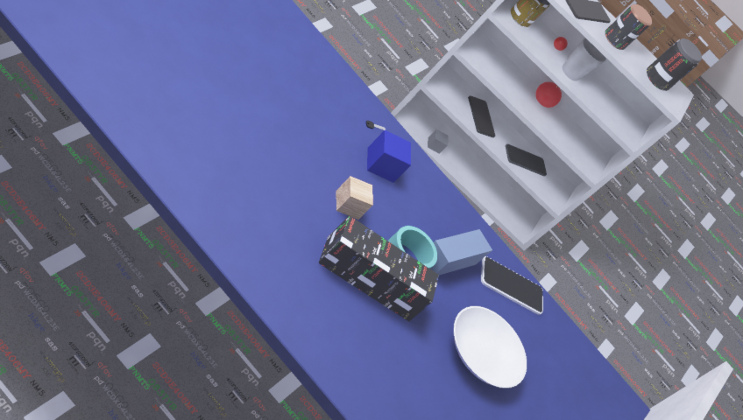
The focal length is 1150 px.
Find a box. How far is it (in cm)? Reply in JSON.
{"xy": [378, 269], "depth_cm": 202.8}
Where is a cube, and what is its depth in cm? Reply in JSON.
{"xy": [389, 156], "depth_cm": 224.3}
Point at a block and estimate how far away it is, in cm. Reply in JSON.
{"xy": [354, 198], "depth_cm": 213.1}
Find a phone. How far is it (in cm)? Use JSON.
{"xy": [512, 285], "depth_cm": 231.8}
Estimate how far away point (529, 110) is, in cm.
331.3
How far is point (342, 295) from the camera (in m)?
2.040
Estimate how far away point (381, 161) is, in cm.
225.5
